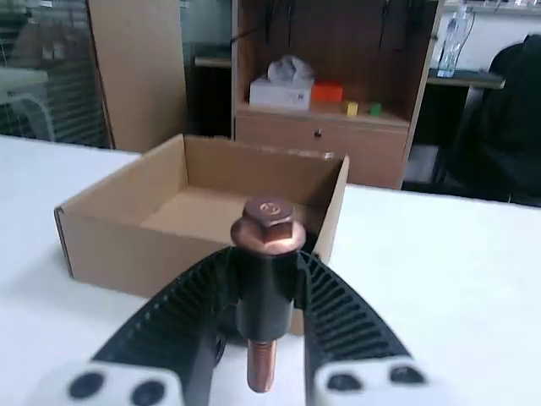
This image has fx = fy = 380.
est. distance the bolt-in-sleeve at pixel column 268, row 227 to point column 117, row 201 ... 21.1 cm
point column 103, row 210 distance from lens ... 27.4 cm
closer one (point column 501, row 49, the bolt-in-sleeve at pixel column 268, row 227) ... the bolt-in-sleeve at pixel column 268, row 227
